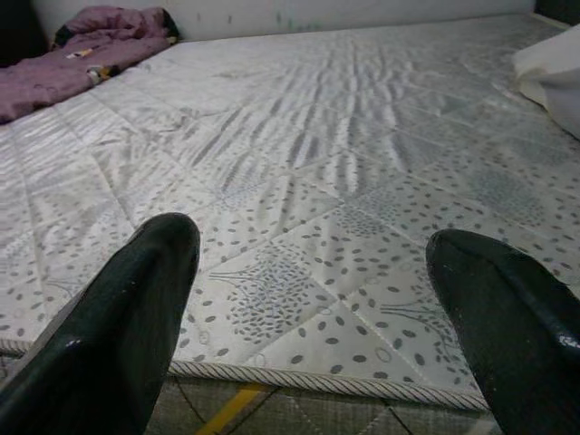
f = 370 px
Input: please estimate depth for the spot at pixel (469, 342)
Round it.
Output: Depth: 8cm.
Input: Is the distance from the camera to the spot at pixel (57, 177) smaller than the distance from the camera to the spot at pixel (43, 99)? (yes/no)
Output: Yes
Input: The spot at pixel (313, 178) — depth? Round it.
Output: The camera is 45cm from the spot at pixel (313, 178).
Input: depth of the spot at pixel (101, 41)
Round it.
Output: Its depth is about 133cm.
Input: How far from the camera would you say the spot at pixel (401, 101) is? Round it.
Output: Its depth is about 65cm.
